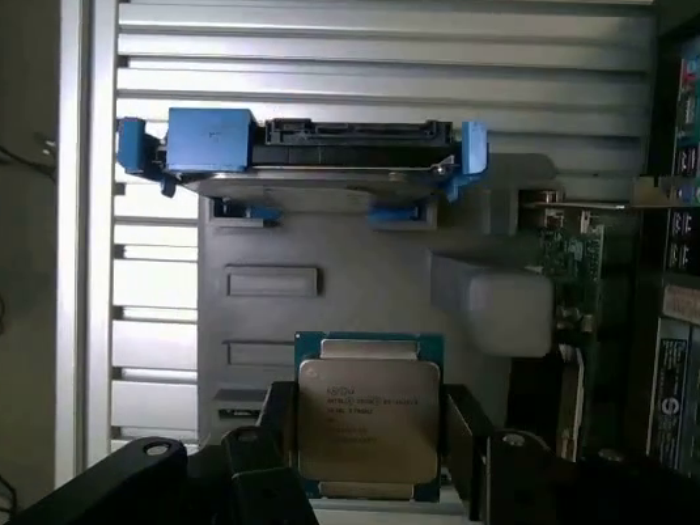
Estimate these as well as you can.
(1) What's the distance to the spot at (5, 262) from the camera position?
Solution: Close to 112.5 cm.
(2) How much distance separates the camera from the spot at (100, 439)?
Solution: About 32.9 cm from the camera.
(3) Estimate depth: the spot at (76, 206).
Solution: The spot at (76, 206) sits about 31.9 cm away.
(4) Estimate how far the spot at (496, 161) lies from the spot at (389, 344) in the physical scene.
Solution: About 20.7 cm, straight-line.
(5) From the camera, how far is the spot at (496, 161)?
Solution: Somewhere near 31.9 cm.
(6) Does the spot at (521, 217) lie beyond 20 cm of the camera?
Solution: yes
